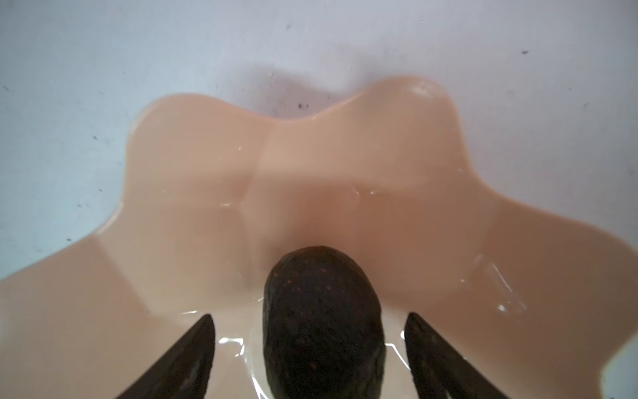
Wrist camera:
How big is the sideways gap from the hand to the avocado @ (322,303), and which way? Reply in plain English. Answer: 0.7cm right, more or less.
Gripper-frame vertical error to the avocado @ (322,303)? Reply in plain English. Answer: I'd say 1.4cm up.
